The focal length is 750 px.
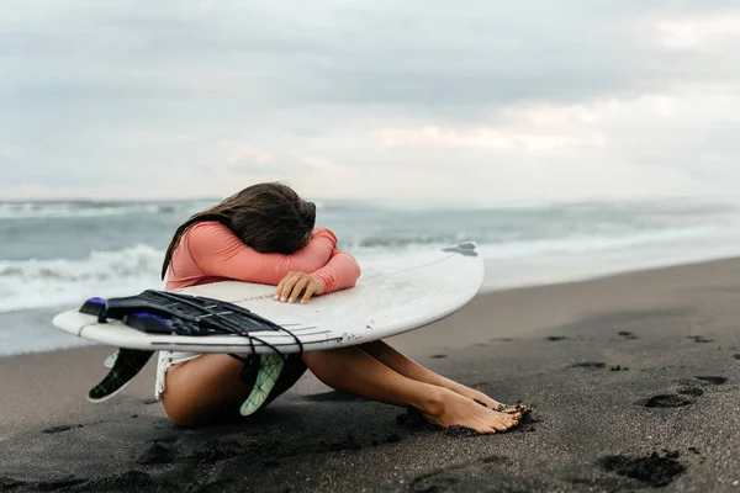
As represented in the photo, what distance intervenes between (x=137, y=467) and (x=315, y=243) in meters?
1.09

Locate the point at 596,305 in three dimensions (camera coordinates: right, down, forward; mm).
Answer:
(1814, 469, 6027)

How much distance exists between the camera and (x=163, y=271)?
305 cm

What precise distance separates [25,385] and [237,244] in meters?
1.88

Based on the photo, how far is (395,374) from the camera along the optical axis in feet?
8.89

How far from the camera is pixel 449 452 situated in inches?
94.4

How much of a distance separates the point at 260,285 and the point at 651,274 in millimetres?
5862

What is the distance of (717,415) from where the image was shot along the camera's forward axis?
2.54 meters

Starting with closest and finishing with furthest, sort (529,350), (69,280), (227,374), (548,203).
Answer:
1. (227,374)
2. (529,350)
3. (69,280)
4. (548,203)

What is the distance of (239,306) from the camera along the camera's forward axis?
8.89 ft

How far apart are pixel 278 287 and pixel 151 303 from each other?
58cm

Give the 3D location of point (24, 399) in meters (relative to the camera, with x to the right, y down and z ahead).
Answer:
(-1.71, 0.76, 3.73)

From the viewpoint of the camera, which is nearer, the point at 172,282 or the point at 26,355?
the point at 172,282

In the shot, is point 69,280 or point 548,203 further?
point 548,203

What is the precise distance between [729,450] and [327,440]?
4.35 feet

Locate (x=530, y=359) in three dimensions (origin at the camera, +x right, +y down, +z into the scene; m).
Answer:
(0.90, 0.63, 4.19)

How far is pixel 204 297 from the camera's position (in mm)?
2730

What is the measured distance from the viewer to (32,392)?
3848 millimetres

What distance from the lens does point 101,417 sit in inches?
134

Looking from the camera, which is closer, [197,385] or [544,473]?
[544,473]

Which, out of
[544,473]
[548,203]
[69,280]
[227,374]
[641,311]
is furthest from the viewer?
[548,203]

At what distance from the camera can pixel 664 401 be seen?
2.87 m

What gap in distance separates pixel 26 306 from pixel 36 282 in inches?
39.0
